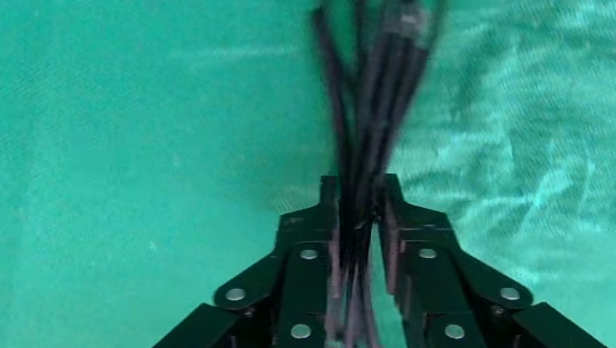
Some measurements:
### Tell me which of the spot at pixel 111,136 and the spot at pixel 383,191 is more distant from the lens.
The spot at pixel 111,136

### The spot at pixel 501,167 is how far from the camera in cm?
17.0 centimetres

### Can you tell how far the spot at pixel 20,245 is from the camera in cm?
18.0 centimetres

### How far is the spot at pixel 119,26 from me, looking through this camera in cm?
16.3 centimetres

